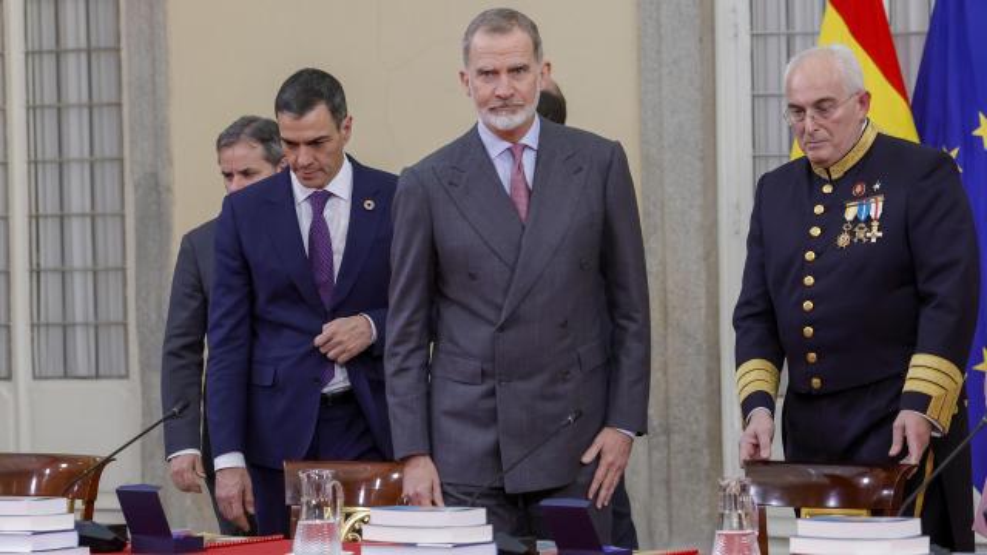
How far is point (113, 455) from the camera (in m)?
7.475
